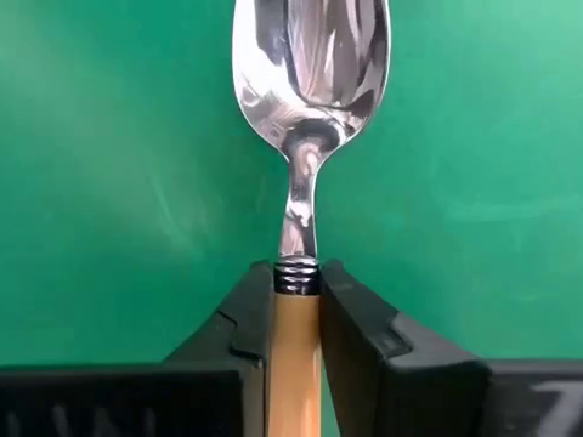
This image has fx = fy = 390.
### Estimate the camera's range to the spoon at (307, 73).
It's 10.1 centimetres away.

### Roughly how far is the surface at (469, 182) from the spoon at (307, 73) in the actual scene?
The distance is about 6.2 centimetres.

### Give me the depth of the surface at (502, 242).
Looks like 12.6 centimetres.

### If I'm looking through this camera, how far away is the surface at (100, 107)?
About 11.8 centimetres.

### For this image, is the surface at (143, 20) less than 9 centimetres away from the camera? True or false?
False

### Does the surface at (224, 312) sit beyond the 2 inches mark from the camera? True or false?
True

